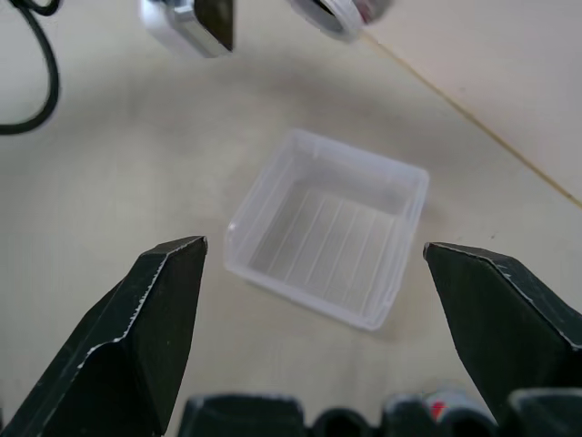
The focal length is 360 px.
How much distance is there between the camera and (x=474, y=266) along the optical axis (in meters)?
0.079

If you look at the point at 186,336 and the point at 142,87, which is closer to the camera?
the point at 186,336

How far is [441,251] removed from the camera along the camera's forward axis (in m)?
0.096

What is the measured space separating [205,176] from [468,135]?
0.748 feet

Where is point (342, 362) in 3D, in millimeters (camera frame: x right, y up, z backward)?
(33, -84, -208)

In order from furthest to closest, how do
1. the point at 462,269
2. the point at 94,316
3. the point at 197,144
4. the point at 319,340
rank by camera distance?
the point at 197,144 > the point at 319,340 > the point at 462,269 > the point at 94,316

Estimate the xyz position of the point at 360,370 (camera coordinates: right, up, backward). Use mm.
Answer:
(43, -87, -206)

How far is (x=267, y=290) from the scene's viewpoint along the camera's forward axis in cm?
23.4

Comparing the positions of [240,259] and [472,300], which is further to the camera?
[240,259]

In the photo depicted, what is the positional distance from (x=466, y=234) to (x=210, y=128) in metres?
0.219

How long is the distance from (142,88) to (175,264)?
0.307m

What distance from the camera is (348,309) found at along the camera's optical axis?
0.226 meters

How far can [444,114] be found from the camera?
32.7cm

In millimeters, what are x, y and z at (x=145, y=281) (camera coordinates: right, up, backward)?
(-26, -12, -68)

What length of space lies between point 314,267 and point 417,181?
10.5 centimetres

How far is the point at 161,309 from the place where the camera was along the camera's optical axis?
69 millimetres

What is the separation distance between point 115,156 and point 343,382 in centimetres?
23.7

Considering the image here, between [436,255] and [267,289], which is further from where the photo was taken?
[267,289]

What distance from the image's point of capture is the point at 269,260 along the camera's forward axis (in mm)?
246

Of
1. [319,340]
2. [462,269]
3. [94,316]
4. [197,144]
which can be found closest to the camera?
[94,316]

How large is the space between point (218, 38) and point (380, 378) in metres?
0.197

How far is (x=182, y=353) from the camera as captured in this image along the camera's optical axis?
80mm

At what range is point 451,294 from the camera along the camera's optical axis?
0.090 m
